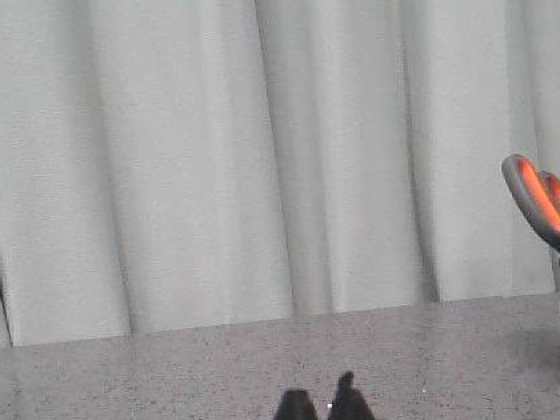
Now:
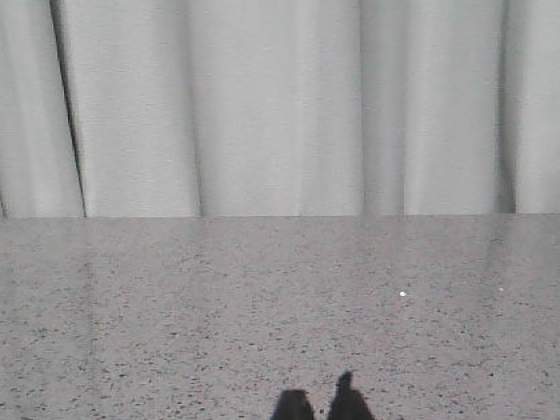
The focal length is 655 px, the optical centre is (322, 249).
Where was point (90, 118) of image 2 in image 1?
[11, 249]
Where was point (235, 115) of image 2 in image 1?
[159, 231]
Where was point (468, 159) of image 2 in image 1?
[388, 254]
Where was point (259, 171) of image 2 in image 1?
[187, 283]
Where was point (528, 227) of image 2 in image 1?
[450, 316]
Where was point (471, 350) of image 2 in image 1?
out of view
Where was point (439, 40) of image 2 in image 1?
[348, 149]
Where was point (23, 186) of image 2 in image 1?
out of view
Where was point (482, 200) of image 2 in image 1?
[406, 291]
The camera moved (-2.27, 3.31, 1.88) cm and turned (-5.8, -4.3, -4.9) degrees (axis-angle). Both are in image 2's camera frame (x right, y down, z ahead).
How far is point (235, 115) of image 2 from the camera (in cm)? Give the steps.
Same point in image 1: (159, 231)
Lens distortion: small
Corrected for the turn = (159, 231) rotated by (5.8, 4.3, 4.9) degrees = (214, 153)
Parallax in y = 153 - 115 = 38 px
Pixels from centre = 153 - 249 = -96 px
Depth = (focal length × move down - pixels from centre × move ahead) / parallax = (655 × 3.31 - (-96) × 1.88) / 38 = (2168.05 - (-180.48)) / 38 = 2348.53 / 38 = 61.8 cm
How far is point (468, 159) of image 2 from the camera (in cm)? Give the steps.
Same point in image 1: (388, 254)
Lens distortion: small
Corrected for the turn = (388, 254) rotated by (5.8, 4.3, 4.9) degrees = (441, 195)
Parallax in y = 195 - 159 = 36 px
Pixels from centre = 195 - 249 = -54 px
Depth = (focal length × move down - pixels from centre × move ahead) / parallax = (655 × 3.31 - (-54) × 1.88) / 36 = (2168.05 - (-101.52)) / 36 = 2269.57 / 36 = 63.0 cm
